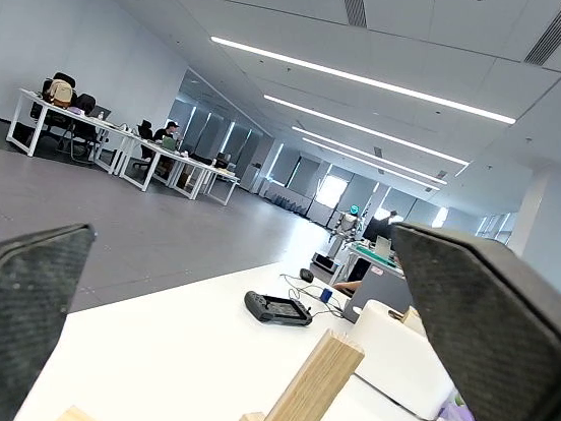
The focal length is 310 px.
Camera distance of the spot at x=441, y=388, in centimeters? 71.2 cm, roughly.
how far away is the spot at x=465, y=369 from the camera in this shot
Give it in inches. Roughly 3.0 in from the viewpoint.
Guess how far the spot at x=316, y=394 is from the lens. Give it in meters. 0.274 m.
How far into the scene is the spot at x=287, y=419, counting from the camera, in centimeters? 27.5 cm, roughly.
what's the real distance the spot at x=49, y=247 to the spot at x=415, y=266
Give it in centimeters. ~10.3 cm
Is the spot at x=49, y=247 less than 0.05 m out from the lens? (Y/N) N
